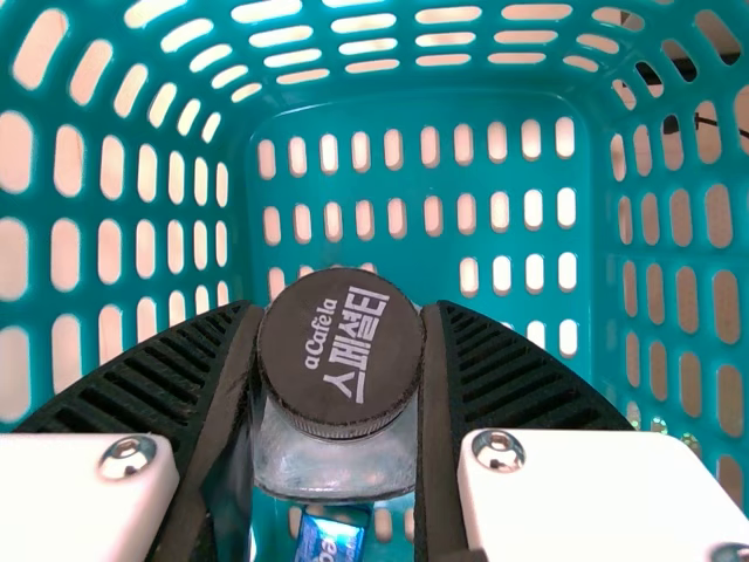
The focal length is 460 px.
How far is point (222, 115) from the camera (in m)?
0.227
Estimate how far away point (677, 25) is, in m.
0.162
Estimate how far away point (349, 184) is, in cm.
25.6
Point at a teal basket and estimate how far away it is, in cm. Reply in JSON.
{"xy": [508, 157], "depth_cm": 24.8}
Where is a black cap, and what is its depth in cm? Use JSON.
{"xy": [342, 334], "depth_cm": 10.6}
